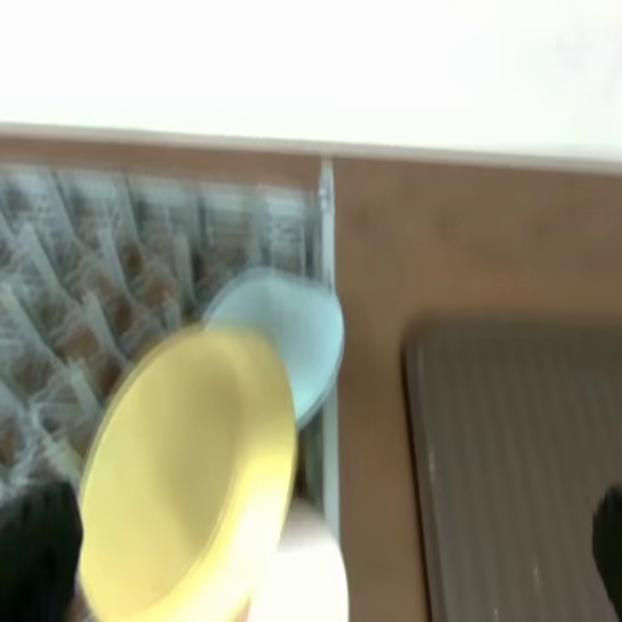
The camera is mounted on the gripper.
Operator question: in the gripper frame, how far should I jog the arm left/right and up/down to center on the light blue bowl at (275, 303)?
left: 0.041 metres, down: 0.082 metres
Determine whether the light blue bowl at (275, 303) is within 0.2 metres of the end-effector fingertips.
no
